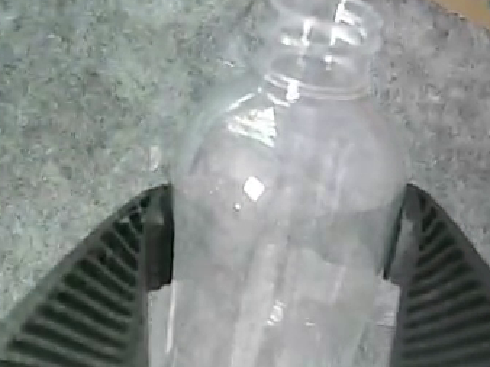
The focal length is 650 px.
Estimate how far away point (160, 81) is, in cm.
22.6
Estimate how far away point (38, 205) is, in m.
0.224
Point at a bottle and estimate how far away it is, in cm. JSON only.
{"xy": [287, 171], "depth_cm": 12.9}
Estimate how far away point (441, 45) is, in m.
0.228
